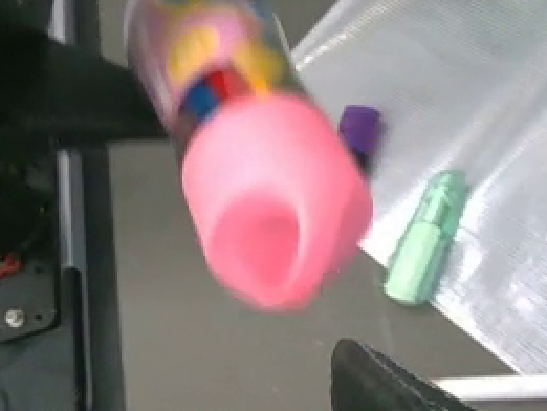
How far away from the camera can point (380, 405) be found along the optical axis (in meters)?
0.123

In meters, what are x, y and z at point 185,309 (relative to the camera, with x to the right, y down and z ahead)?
(-0.062, 0.072, 0.568)

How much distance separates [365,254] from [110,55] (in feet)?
1.017

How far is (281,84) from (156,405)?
375 millimetres

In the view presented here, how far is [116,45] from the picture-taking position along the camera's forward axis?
0.712 m

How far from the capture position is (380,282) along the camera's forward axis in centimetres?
52.1

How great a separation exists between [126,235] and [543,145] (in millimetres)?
292

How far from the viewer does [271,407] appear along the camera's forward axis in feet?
1.684

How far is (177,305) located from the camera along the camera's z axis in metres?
0.573

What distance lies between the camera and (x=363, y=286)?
0.524m

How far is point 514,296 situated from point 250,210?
330mm

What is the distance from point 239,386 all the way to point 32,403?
0.165 meters

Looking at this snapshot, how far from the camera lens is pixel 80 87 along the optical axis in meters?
0.274

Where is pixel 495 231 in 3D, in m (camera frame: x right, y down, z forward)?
(0.127, 0.016, 0.507)

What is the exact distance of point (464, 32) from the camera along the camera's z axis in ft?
1.886

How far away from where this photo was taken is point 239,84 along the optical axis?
21.6 cm

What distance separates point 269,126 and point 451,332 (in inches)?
12.74

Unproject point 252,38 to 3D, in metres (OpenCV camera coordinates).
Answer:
(-0.007, -0.046, 0.232)
